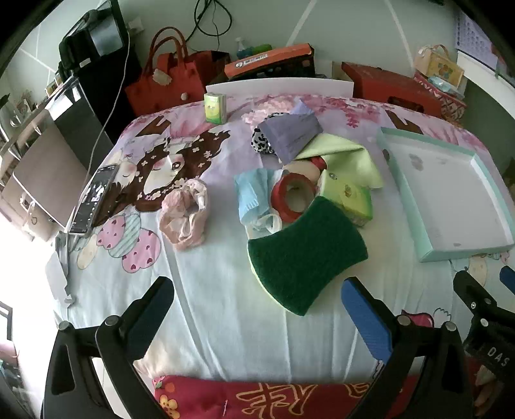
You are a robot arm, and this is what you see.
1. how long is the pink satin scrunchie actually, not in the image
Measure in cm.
That's around 8.3 cm.
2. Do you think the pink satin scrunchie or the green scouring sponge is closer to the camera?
Closer: the green scouring sponge
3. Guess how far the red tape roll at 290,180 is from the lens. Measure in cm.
I'd estimate 21.1 cm.
